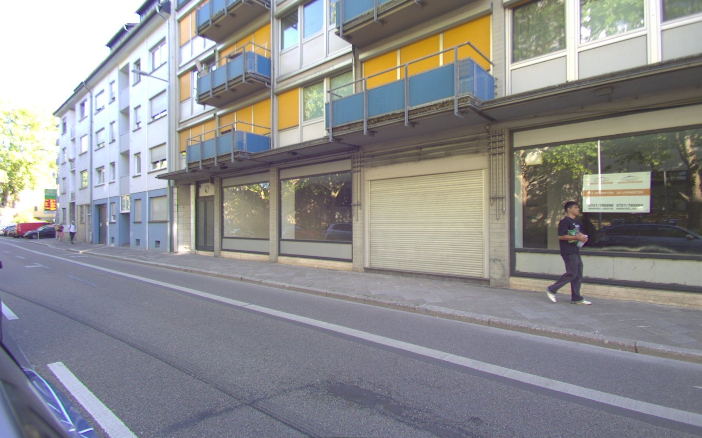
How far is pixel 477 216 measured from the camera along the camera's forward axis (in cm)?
833

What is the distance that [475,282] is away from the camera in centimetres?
831

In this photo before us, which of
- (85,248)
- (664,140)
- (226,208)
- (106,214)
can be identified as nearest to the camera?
(664,140)

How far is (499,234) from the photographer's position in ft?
25.9

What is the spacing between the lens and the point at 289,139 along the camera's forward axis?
12.8m

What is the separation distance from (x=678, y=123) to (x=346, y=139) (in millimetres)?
6556

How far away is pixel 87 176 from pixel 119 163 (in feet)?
37.4

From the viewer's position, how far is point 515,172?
7776 millimetres

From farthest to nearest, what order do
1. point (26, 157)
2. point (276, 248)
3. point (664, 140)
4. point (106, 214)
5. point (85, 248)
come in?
point (26, 157), point (106, 214), point (85, 248), point (276, 248), point (664, 140)

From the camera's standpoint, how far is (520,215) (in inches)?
320

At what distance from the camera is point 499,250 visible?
7.90m

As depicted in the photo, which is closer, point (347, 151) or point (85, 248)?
point (347, 151)

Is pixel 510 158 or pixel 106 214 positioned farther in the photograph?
pixel 106 214

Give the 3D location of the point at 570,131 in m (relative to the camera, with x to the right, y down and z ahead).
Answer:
(4.40, -1.65, 7.15)

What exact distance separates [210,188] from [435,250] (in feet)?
37.2

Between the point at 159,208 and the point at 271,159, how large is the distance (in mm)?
11112

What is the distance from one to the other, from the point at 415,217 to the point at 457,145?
2.04 m

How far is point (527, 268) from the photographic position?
762cm

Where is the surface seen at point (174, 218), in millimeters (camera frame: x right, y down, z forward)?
(-8726, 20, 18603)

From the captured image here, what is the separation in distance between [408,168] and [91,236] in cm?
2915

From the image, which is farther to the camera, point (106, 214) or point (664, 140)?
point (106, 214)

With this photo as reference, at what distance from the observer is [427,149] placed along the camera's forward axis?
29.8ft

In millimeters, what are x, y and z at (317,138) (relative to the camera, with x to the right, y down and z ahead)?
(-794, -2172, 10324)
